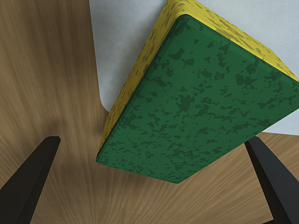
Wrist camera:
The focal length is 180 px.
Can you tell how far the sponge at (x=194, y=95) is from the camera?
2.5 in

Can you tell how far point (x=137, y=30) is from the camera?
3.3 in

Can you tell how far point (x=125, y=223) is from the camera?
13.8 in

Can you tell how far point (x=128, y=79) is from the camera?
3.6 in

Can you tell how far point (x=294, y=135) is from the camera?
5.4 in

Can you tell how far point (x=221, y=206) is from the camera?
10.2 in

